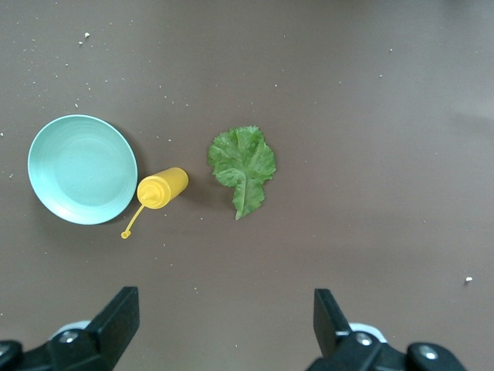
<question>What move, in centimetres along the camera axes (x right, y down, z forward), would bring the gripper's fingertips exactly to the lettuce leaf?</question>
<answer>(-0.3, -11.1, 38.0)</answer>
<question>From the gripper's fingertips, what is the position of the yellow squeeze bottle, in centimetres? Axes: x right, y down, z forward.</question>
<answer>(-11.3, -5.7, 24.5)</answer>
